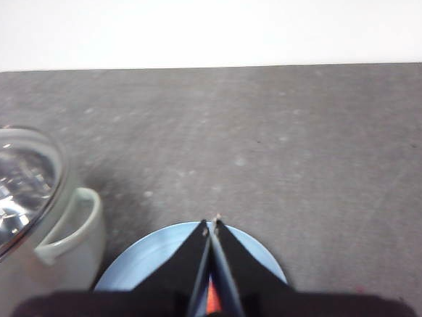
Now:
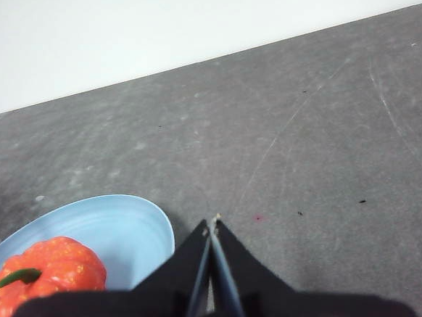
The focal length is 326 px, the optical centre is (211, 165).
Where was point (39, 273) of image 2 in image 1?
hidden
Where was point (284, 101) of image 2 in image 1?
[392, 153]
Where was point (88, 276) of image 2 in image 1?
out of view
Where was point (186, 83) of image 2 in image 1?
[285, 92]
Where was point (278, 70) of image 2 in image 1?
[387, 105]
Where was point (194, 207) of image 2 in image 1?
[297, 256]
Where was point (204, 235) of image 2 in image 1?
on the gripper
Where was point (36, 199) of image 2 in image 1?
[145, 194]
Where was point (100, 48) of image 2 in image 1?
[204, 30]
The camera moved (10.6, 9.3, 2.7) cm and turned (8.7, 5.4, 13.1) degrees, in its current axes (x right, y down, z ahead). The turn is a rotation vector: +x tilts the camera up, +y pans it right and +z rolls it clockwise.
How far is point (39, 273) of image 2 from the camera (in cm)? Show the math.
Match in image 1: hidden, so can't triangulate
Depth by eye ≈ 22.4 cm
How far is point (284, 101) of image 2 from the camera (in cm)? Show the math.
Match in image 1: (392, 153)
Lens distortion: small
Without the rotation = (392, 153) rotated by (-8.7, -5.4, -13.1) degrees = (352, 166)
Shift in x = 352 - 284 = 68 px
Pixels from centre = 352 - 211 = 141 px
Depth = (focal length · move right - pixels from centre · move ahead) / shift = (326 · 10.6 - 141 · 2.7) / 68 = (3455.6 - 380.7) / 68 = 3074.9 / 68 = 45.2 cm
